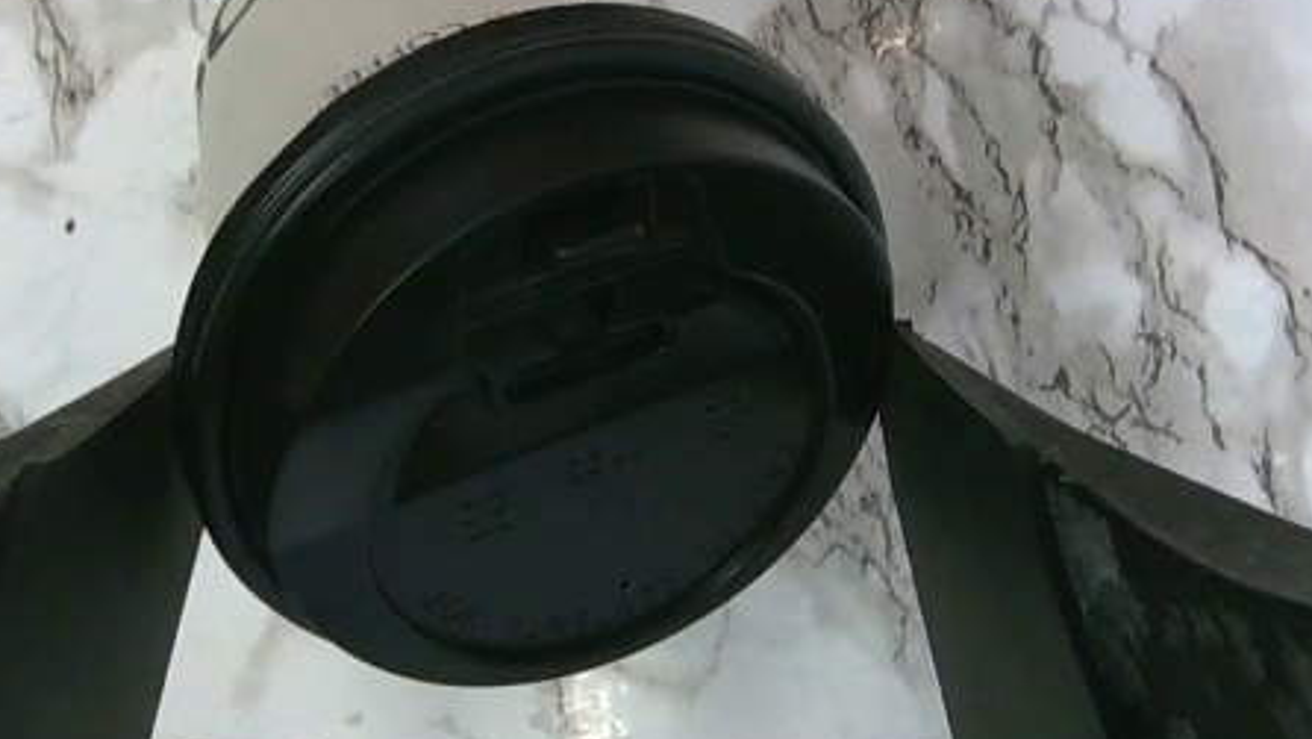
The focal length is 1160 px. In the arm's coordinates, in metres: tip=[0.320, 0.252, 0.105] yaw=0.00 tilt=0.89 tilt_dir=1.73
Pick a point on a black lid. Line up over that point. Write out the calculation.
Black lid: pixel (533, 345)
Spot straight below the gripper: (549, 373)
Offset right in the image ≈ 0.005 m
Offset up in the image ≈ 0.007 m
Image right, in the arm's axes = (cos(yaw), sin(yaw)) = (cos(0.00), sin(0.00)) = (1.000, 0.000)
Image up, in the arm's axes = (-sin(yaw), cos(yaw)) = (0.000, 1.000)
Move = offset right × image right + offset up × image up = 0.005 × (1.000, 0.000) + 0.007 × (0.000, 1.000) = (0.005, 0.007) m
New position = tip + move = (0.320, 0.252) + (0.005, 0.007) = (0.325, 0.259) m
Distance to move = √(0.005² + 0.007²) = 0.009 m
Lined up before the move (within 0.02 m)? 0.009 < 0.02, so yes
